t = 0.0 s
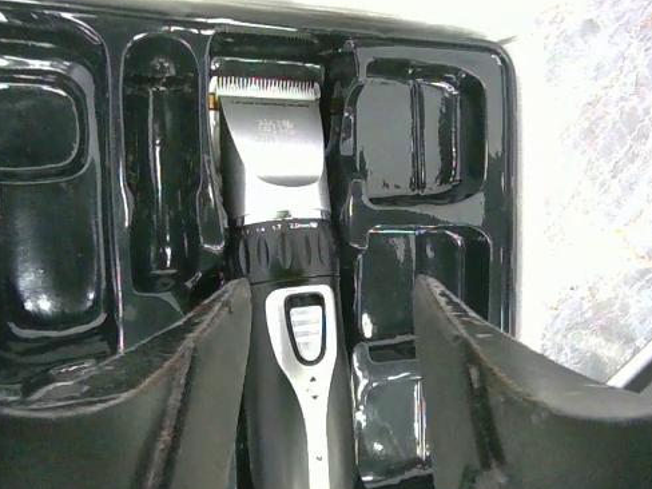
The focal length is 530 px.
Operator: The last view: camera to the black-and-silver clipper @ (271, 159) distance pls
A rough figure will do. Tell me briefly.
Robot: Somewhere near 18 cm.
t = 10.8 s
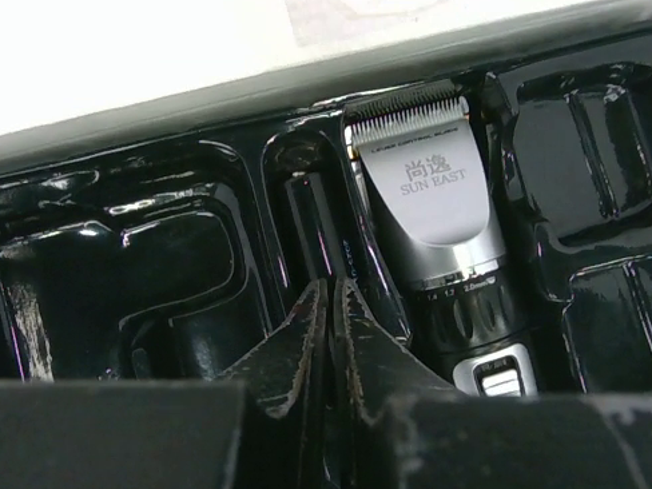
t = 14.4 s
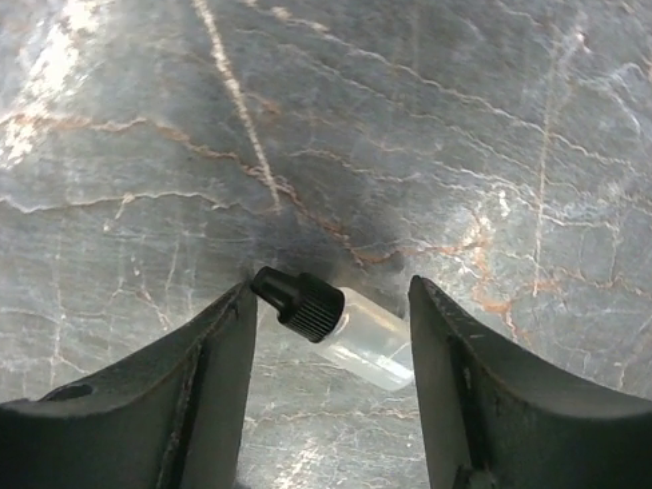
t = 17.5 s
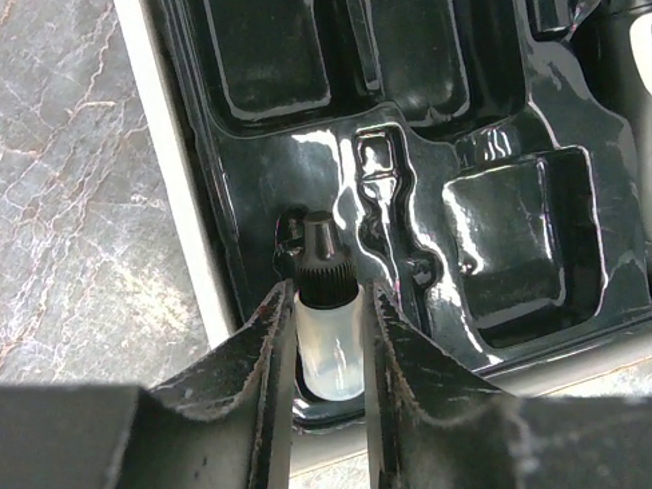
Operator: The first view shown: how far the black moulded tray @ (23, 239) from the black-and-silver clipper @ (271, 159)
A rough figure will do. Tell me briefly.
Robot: Just about 9 cm.
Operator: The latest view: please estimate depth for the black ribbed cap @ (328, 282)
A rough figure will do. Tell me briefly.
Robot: I'd say 14 cm.
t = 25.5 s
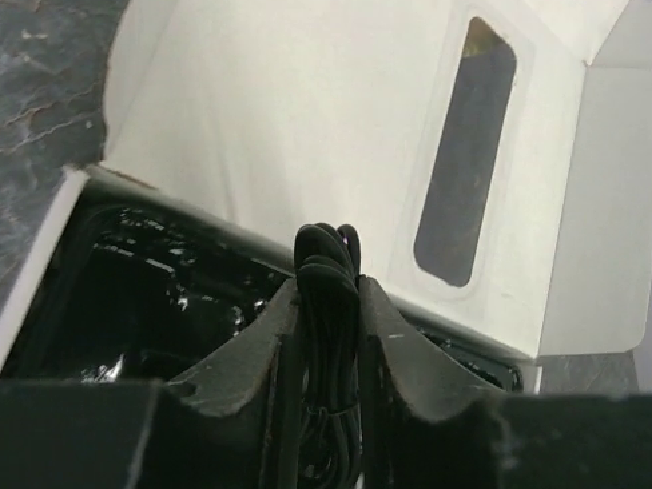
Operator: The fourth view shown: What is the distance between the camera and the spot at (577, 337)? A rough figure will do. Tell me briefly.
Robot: Approximately 18 cm.
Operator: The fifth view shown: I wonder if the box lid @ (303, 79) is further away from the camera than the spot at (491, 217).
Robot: No.
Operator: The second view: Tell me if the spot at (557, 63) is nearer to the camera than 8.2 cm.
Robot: No.
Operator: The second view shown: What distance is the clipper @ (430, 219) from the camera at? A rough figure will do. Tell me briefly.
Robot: It's roughly 16 cm from the lens.
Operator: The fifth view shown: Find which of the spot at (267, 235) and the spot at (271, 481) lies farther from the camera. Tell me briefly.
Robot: the spot at (267, 235)
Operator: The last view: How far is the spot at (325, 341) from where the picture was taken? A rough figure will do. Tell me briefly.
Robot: That's 15 cm.
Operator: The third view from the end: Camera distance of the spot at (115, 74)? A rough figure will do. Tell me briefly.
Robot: I'd say 12 cm.
